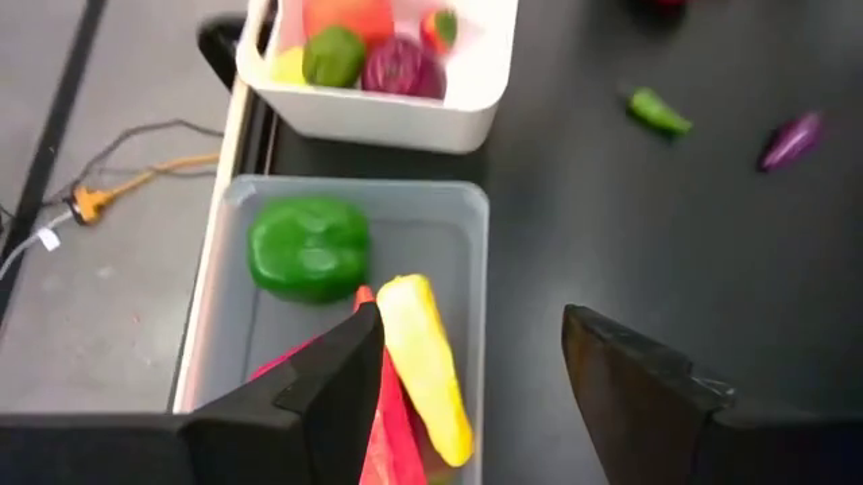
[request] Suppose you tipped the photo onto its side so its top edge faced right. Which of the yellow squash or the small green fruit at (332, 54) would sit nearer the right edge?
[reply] The small green fruit
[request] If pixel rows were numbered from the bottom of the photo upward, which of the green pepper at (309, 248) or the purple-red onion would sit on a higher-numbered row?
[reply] The purple-red onion
